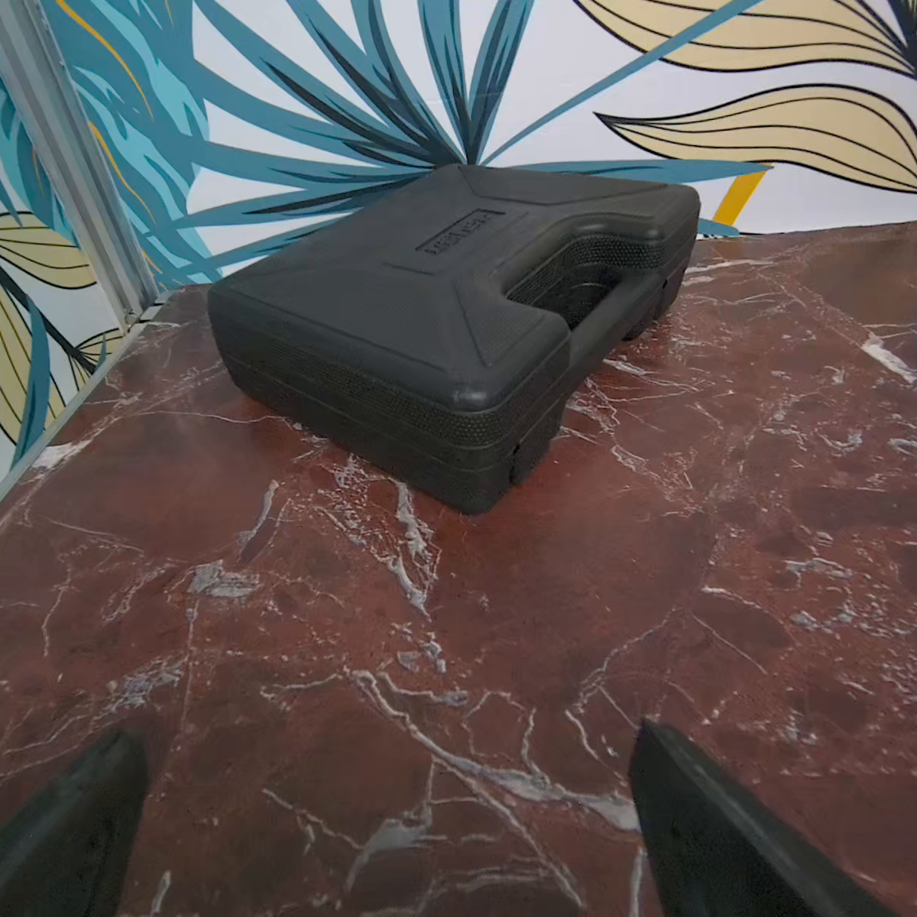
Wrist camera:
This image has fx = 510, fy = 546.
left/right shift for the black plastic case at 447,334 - 25 millimeters to the right.
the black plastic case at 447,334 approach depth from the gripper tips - 149 millimeters.
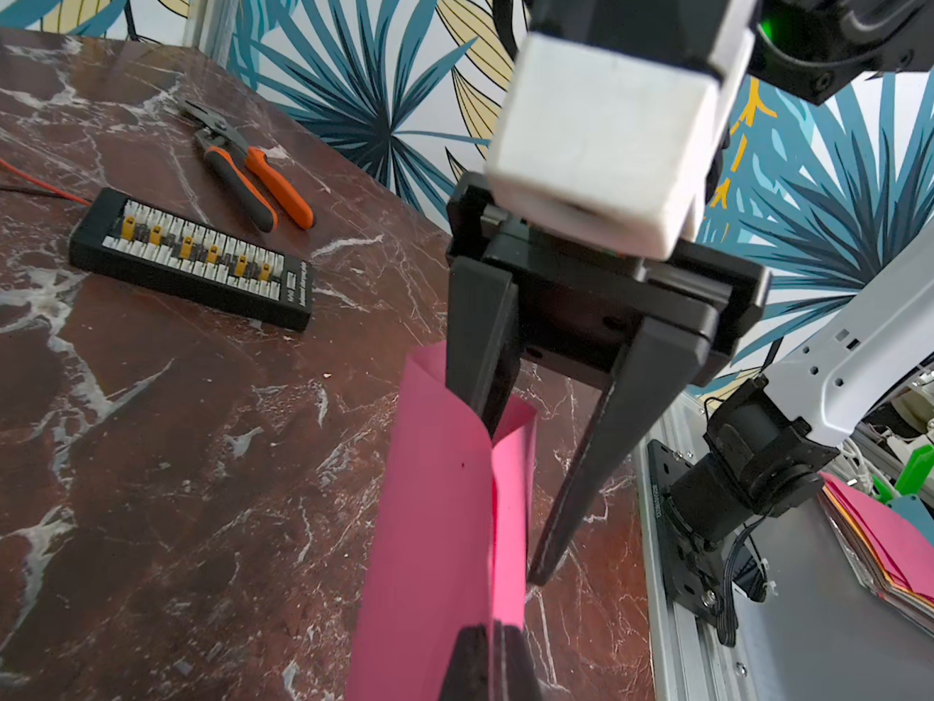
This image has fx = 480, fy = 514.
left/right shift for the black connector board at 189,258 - 205 millimeters to the left.
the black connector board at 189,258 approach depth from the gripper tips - 266 millimeters.
